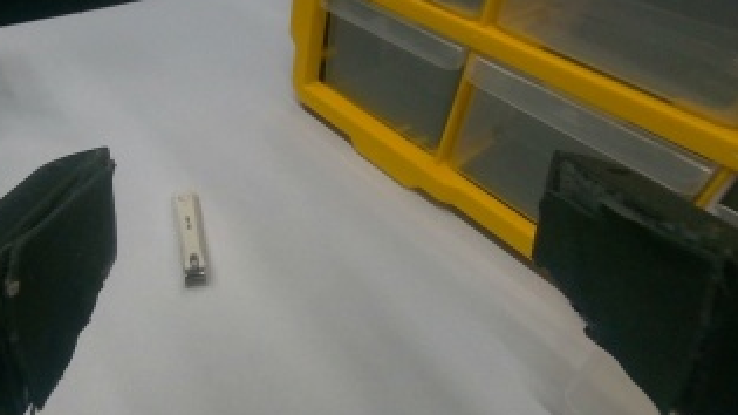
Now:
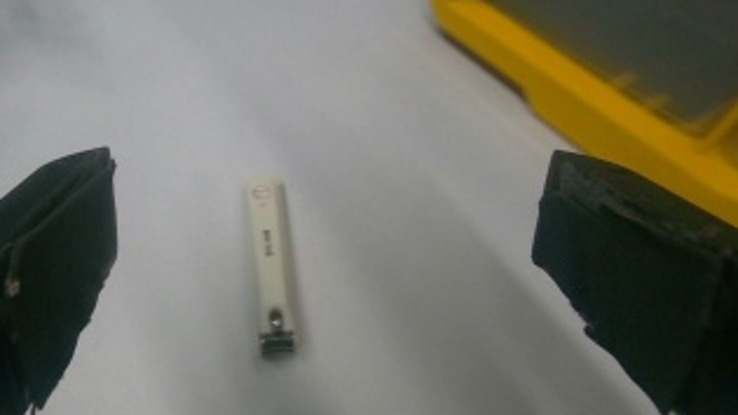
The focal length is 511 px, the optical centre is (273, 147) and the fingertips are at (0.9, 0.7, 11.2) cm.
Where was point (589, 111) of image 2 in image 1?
[384, 147]
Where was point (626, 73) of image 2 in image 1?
[405, 125]
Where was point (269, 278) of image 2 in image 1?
[190, 239]
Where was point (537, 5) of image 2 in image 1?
[354, 87]
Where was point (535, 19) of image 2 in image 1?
[354, 95]
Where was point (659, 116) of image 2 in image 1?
[420, 147]
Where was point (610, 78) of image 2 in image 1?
[395, 128]
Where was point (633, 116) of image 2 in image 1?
[407, 148]
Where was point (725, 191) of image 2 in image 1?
[448, 183]
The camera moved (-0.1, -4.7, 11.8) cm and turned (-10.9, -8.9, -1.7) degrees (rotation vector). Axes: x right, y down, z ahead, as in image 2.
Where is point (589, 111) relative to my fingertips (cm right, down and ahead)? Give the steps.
In image 1: (384, 147)
Lens distortion: small
With the camera's turn undone = (384, 147) rotated by (10.9, 8.9, 1.7) degrees = (475, 51)
Disparity in x = 475 - 589 = -114 px
Pixels from centre = 475 - 273 = 202 px
Depth = (focal length * move right - pixels from centre * move ahead) / disparity = (511 * (-0.1) - 202 * 11.8) / (-114) = (-51.1 - 2383.6) / (-114) = -2434.7 / (-114) = 21.4 cm
Right of the camera = (x - centre x) * depth / focal length = (589 - 273) * 21.4 / 511 = 13.2 cm
Down from the camera = (y - centre y) * depth / focal length = (111 - 147) * 21.4 / 511 = -1.5 cm
Offset = (right, down, depth) - fingertips = (13.2, -1.5, 21.4) - (0.9, 0.7, 11.2) = (12.3, -2.2, 10.2) cm
Between the fingers? no
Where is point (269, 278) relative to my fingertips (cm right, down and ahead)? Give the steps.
In image 1: (190, 239)
Lens distortion: small
With the camera's turn undone = (190, 239) rotated by (10.9, 8.9, 1.7) degrees = (270, 139)
Disparity in y = 139 - 278 = -139 px
Pixels from centre = 139 - 147 = -8 px
Depth = (focal length * move down - pixels from centre * move ahead) / disparity = (511 * (-4.7) - (-8) * 11.8) / (-139) = (-2401.7 - (-94.4)) / (-139) = -2307.3 / (-139) = 16.6 cm
Right of the camera = (x - centre x) * depth / focal length = (269 - 273) * 16.6 / 511 = -0.1 cm
Down from the camera = (y - centre y) * depth / focal length = (278 - 147) * 16.6 / 511 = 4.3 cm
Offset = (right, down, depth) - fingertips = (-0.1, 4.3, 16.6) - (0.9, 0.7, 11.2) = (-1.0, 3.6, 5.4) cm
Between the fingers? no
